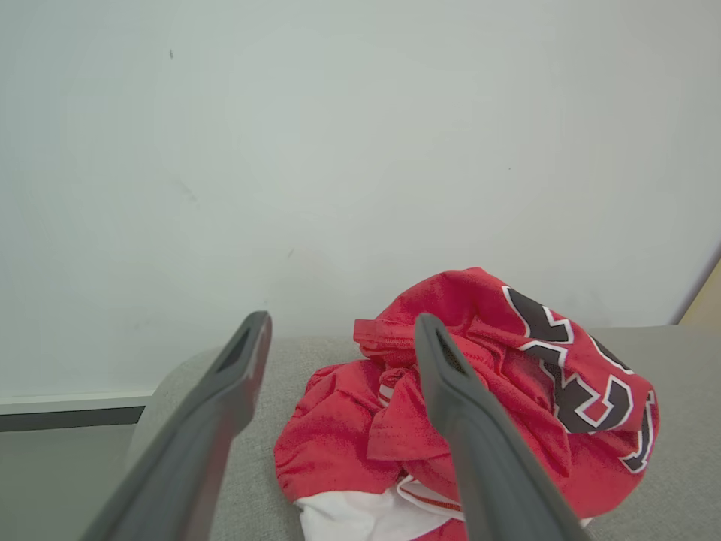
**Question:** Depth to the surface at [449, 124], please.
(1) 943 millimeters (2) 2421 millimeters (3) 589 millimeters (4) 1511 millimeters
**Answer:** 3

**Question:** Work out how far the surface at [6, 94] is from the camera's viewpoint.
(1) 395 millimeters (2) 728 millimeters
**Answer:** 1

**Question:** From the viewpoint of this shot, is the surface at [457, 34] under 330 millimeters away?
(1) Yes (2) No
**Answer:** 2

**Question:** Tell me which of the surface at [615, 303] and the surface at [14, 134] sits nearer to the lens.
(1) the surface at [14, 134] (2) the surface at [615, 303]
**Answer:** 1

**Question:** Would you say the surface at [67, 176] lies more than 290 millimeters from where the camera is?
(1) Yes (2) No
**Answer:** 1

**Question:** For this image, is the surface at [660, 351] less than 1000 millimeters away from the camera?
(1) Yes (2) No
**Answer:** 1

